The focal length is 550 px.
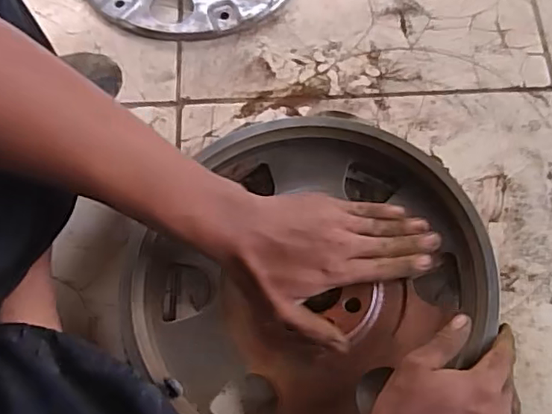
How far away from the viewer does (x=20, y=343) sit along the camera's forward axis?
415mm

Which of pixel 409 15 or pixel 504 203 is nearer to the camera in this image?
pixel 504 203

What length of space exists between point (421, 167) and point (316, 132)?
0.104 metres

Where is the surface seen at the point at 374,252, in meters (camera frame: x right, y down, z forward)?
(0.085, 0.039, 0.463)

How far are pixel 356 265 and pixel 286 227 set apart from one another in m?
0.068

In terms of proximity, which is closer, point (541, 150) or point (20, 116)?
point (20, 116)

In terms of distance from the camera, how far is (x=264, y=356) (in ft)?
1.509

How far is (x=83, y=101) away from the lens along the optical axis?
1.173ft

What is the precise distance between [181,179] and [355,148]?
195 mm

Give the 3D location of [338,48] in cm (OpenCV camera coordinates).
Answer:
(7.1, -17.6, 62.1)

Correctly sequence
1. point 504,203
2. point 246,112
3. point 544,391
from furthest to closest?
point 246,112 → point 504,203 → point 544,391

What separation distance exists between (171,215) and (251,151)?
16.3cm

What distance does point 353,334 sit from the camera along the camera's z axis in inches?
17.97

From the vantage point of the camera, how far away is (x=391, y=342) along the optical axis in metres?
0.460

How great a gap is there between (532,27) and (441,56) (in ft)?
0.380

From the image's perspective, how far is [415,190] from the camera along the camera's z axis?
1.691 ft

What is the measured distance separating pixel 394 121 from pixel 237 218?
24.4cm

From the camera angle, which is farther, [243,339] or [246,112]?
[246,112]

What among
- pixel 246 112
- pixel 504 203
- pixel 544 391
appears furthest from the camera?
pixel 246 112

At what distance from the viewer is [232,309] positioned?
48.1cm

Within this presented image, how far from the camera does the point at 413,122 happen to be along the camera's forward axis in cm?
57.4

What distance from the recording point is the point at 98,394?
1.304 feet

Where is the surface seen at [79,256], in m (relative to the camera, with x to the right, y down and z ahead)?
(-0.183, 0.048, 0.542)
